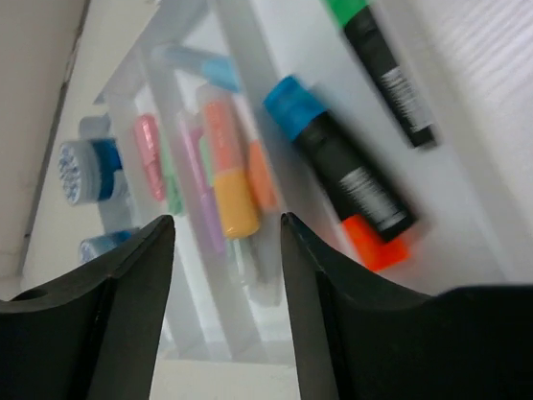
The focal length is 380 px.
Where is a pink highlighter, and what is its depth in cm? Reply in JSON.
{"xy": [146, 129], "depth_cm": 36.2}
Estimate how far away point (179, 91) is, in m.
0.324
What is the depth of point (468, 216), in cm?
17.8
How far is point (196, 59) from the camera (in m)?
0.298
